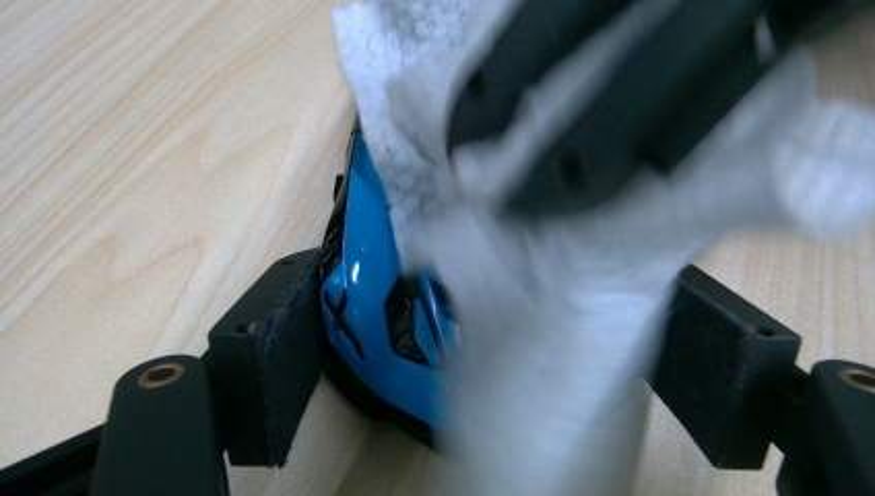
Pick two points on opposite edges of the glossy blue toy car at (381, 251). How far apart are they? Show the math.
Physical size ≈ 5.0 cm
Opposite edges: (370, 158), (402, 423)
Size in the image = √((402 - 370)² + (423 - 158)²) = 267 px
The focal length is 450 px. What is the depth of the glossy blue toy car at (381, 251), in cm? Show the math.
Distance = focal length × physical size / size in the image = 450 × 5.0 / 267 = 8.4 cm
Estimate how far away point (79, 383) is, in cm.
10.2
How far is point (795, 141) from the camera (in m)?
0.055
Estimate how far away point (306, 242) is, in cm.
11.7
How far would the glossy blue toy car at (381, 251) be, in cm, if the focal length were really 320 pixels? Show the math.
Distance = focal length × physical size / size in the image = 320 × 5.0 / 267 = 6.0 cm
